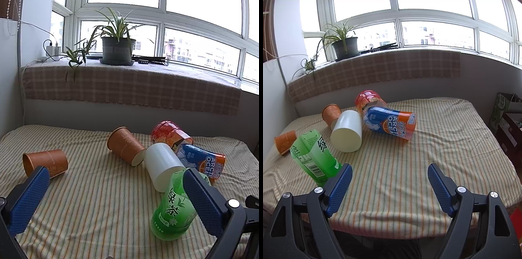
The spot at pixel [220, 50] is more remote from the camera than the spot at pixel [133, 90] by 63.5 centimetres.
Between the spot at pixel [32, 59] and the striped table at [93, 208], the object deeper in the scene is the spot at pixel [32, 59].
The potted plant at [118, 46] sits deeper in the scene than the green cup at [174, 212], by 38.4 centimetres.
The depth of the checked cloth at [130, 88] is 55.7 centimetres.
